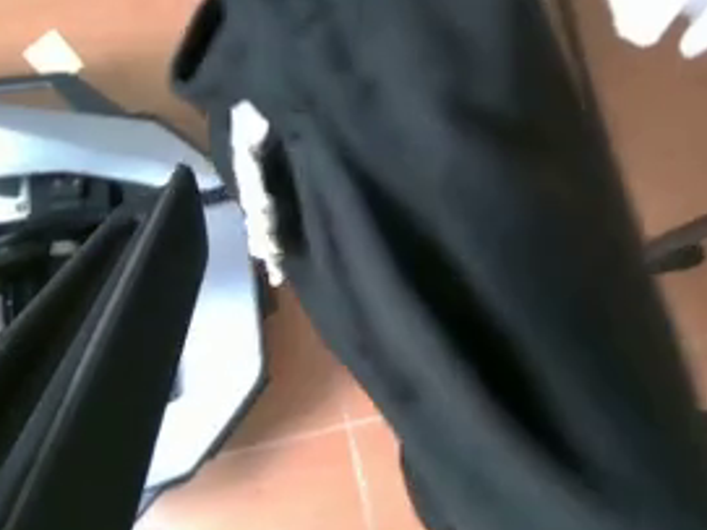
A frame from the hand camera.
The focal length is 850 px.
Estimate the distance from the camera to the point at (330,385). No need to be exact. Estimated at 4 feet.
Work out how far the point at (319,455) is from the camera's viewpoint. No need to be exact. That's 4 feet.
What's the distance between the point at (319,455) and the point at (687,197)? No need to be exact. It comes to 2 feet.
